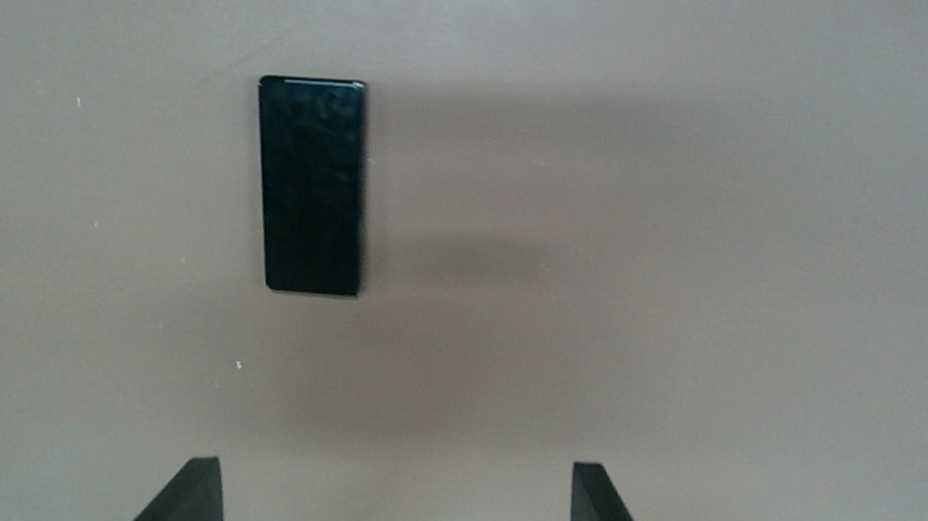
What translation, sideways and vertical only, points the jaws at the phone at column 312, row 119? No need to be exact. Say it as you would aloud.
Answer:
left seventy-five millimetres; up one hundred twenty-seven millimetres
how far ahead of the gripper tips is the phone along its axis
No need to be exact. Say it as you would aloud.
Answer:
two hundred sixty-two millimetres
